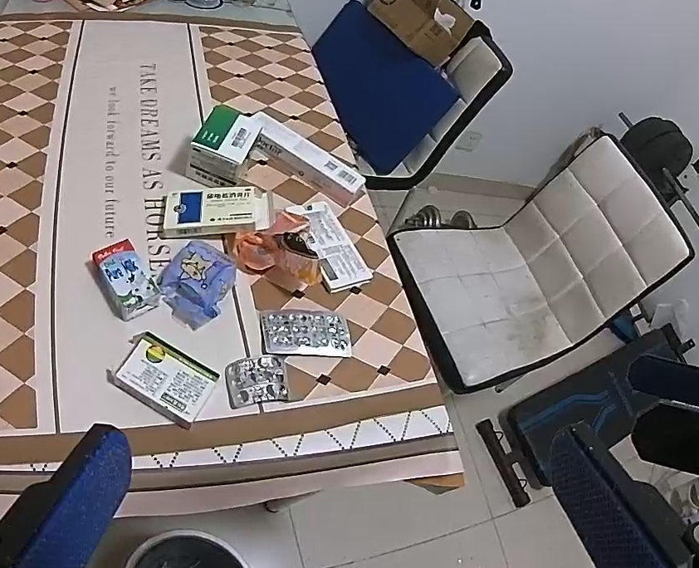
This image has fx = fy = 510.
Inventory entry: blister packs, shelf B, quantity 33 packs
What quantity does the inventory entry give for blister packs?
33 packs
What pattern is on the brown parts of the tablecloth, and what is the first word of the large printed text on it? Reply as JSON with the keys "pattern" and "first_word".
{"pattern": "diamonds", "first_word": "TAKE"}
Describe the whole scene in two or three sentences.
A table with a patterned cloth holds several small boxes, two silver blister packs and some crumpled wrappers. To the right are chairs with pale quilted padding and dark edges, one of them with a blue item and a cardboard box on it. Dark gripper fingers with blue surfaces reach in from the lower corners.
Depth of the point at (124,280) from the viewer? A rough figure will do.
approximately 19 inches
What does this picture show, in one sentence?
It shows medicine-style boxes, blister packs and wrappers scattered on a covered table beside some chairs, seen from a gripper's camera.
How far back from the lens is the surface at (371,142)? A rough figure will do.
approximately 56 inches
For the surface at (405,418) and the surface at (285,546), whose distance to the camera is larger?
the surface at (285,546)
